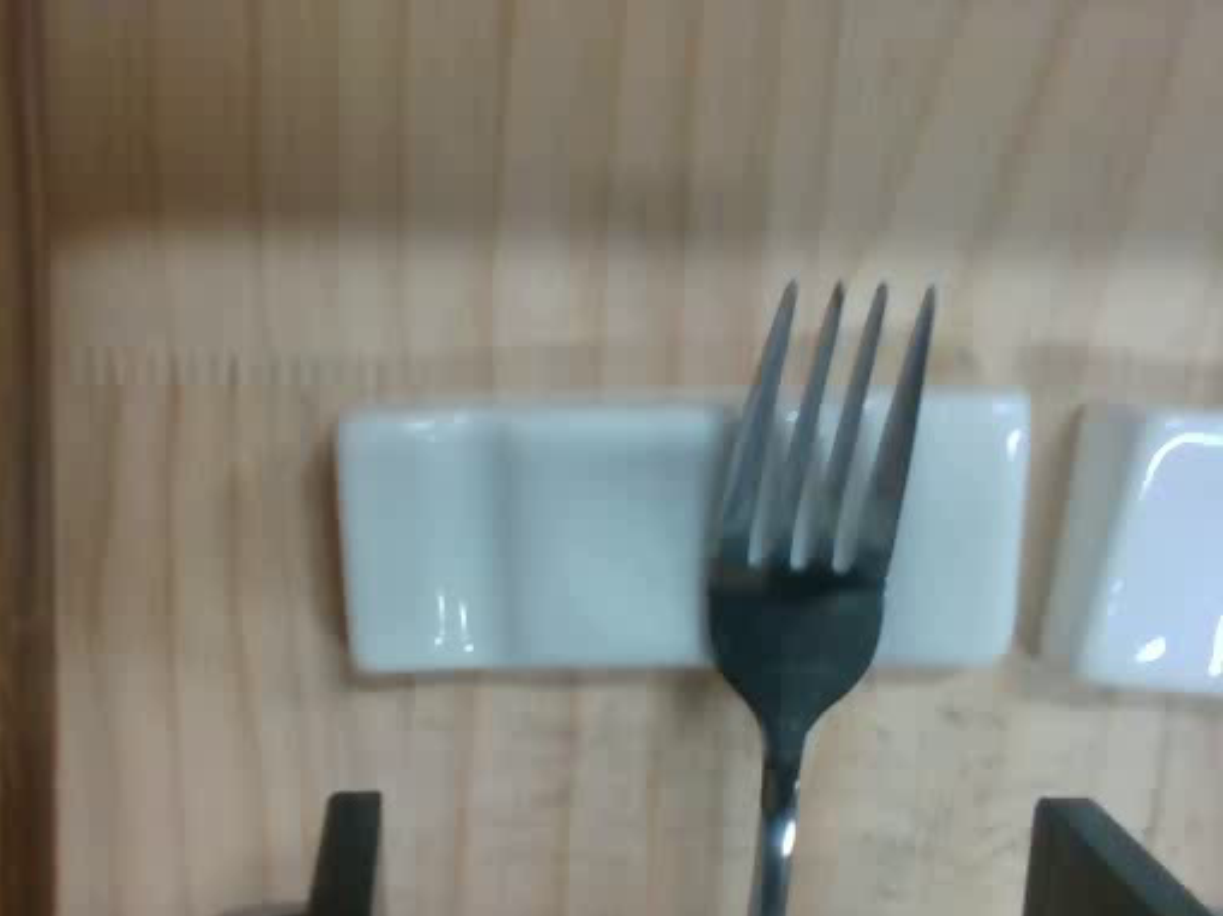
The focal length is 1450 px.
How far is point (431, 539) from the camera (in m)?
0.237
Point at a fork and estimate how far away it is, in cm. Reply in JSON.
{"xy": [794, 619], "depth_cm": 23.1}
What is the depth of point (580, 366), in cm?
24.9
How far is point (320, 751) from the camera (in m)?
0.262
